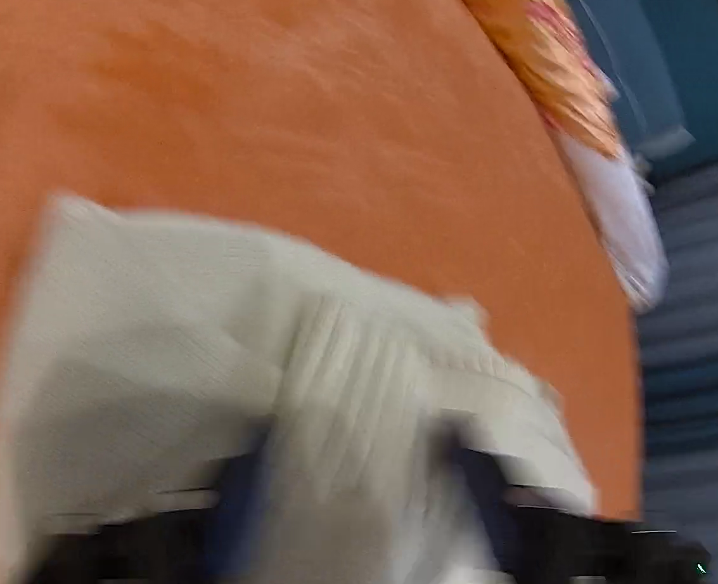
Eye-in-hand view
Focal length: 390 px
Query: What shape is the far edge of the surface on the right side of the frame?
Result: A curved arc
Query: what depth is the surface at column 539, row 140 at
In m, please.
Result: approx. 0.690 meters
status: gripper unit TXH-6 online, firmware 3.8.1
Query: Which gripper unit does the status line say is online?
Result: TXH-6
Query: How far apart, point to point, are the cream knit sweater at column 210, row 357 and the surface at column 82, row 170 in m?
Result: approx. 0.083 meters
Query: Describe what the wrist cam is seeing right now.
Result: A blurry close-up of a cream or off-white piece of fabric, with ribbed or gathered folds, lying on a flat orange surface. Dark gripper fingers reach in from the bottom edge. At the upper right there is a bunched orange and white cloth at the surface's edge, with a dark bluish-grey background beyond it.
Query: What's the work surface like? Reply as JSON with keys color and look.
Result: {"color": "orange", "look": "flat, mostly plain, fabric-like"}
